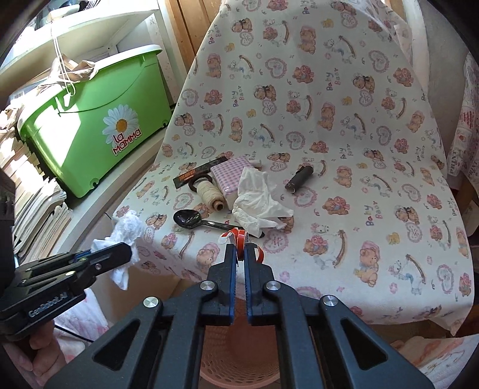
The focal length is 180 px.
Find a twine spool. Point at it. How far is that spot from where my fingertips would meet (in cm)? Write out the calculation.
Where the fingertips would meet: pixel (240, 252), depth ~ 12.9 cm
Twine spool: pixel (210, 193), depth ~ 22.2 cm
Forward = object depth - fingertip depth = 22.2 - 12.9 = 9.3 cm
Right of the fingertips ~ -3.6 cm
Down from the fingertips ~ -4.6 cm
Total distance = sqrt(forward**2 + right**2 + down**2) = sqrt(9.3**2 + (-3.6)**2 + (-4.6)**2) = 11.0 cm
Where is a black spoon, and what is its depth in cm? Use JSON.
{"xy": [188, 219], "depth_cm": 21.8}
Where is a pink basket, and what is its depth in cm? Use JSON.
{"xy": [240, 353], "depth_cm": 39.4}
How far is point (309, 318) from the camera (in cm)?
6.2
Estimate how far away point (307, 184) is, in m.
0.227
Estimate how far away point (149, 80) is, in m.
0.388
